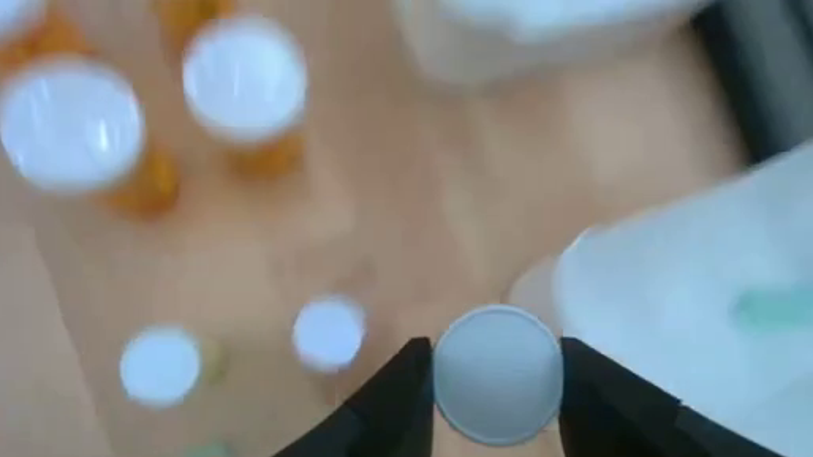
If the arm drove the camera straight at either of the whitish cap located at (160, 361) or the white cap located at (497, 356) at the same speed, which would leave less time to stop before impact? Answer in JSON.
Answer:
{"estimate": "the white cap"}
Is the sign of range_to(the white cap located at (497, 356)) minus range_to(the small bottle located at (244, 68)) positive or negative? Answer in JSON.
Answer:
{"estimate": "negative"}
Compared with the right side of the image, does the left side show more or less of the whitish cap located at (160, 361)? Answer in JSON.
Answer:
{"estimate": "more"}
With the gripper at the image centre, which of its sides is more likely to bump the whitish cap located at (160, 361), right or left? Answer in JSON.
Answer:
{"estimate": "left"}
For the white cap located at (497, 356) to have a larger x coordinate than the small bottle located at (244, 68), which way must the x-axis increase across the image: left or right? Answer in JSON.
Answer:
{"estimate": "right"}
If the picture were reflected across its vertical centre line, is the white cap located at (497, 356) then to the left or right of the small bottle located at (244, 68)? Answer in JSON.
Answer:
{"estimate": "left"}
